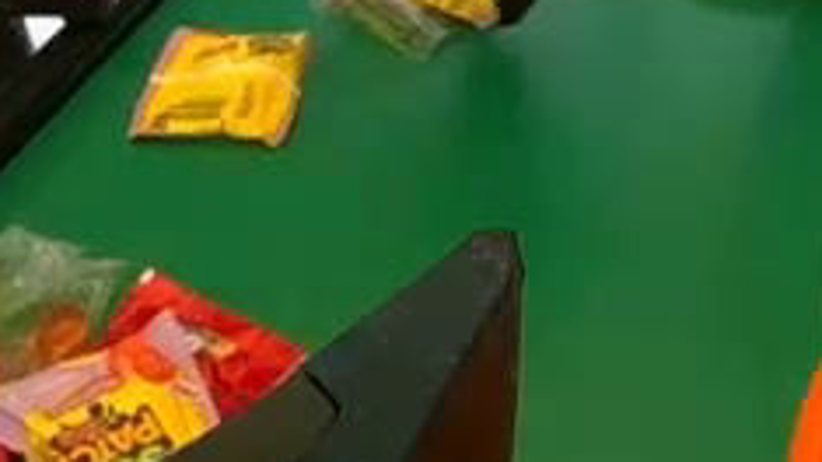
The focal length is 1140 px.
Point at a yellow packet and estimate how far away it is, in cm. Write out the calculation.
Pixel: (222, 92)
Endpoints: (147, 81), (300, 89)
Span in pixels = sqrt((300 - 147)^2 + (89 - 81)^2) = 153 px
Actual span: about 7.6 cm
Depth = focal length * actual span / span in pixels = 1140 * 7.6 / 153 = 56.6 cm
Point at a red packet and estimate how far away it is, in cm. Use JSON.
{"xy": [243, 355], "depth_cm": 40.4}
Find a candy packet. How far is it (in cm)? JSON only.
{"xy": [5, 320], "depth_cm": 41.5}
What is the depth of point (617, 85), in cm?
54.6
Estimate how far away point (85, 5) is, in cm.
56.5
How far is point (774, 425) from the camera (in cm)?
38.8
